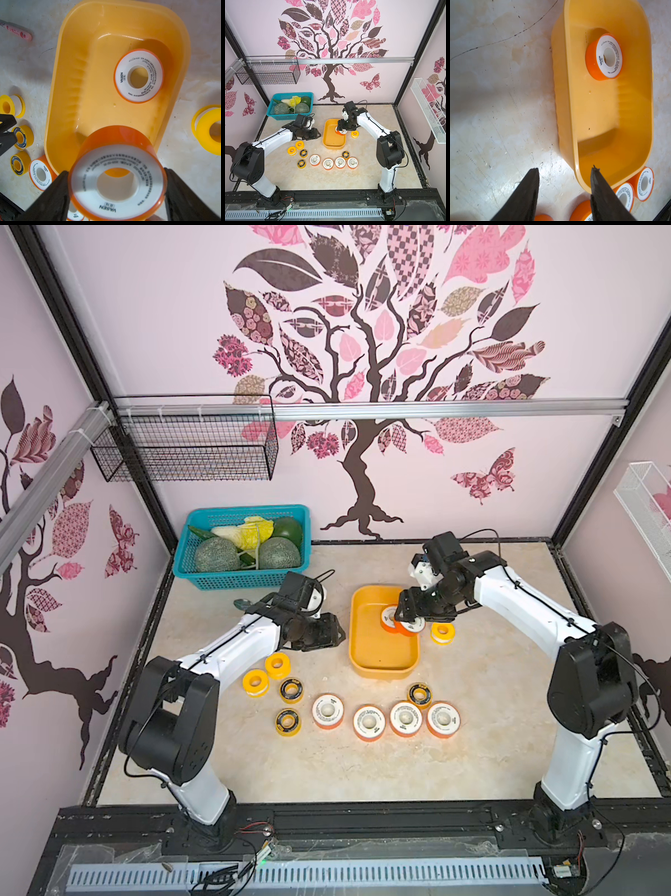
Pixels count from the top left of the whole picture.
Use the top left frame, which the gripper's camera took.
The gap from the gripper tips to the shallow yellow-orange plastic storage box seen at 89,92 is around 0.167 m.
